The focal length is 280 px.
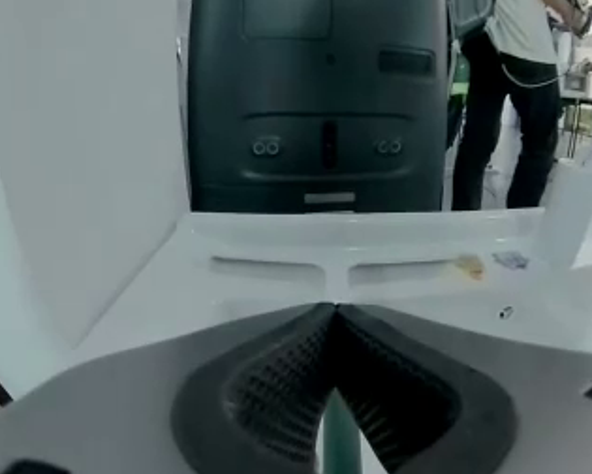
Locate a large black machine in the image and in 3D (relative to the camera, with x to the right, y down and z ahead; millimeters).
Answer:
[318,64], at (34, -288, 420)

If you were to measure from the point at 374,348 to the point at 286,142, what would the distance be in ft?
1.479

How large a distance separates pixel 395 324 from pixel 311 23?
1.575ft

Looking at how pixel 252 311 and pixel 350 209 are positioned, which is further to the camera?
pixel 350 209

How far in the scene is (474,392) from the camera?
0.057m

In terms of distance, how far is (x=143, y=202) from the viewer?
26.8cm

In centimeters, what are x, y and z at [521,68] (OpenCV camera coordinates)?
(66.9, -46.9, 58.5)

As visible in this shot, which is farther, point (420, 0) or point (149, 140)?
point (420, 0)

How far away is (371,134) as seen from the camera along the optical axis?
483 mm

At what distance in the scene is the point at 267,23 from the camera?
38.9cm

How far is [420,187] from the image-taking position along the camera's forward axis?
0.545 meters

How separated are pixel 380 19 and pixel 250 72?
0.250 metres

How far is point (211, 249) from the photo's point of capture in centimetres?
30.7

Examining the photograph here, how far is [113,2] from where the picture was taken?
0.539ft

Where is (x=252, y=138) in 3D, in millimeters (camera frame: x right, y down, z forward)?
(-81, -174, 488)

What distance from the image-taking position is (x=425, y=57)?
1.380 ft

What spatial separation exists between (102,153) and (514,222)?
0.443 m

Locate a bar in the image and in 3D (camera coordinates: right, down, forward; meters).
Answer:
(346,230), at (0.056, -0.007, 0.317)
